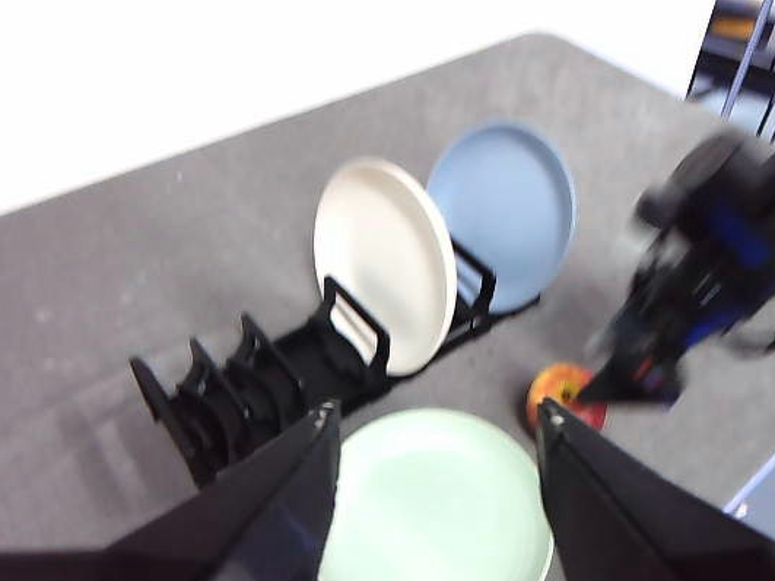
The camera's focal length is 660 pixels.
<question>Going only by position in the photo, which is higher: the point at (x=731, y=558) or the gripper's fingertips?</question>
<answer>the gripper's fingertips</answer>
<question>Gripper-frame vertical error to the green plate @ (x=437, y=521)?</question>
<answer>30.1 cm down</answer>
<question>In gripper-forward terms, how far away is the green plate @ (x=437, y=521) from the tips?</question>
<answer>33.1 cm</answer>
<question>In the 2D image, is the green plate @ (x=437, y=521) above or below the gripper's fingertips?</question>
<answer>below</answer>
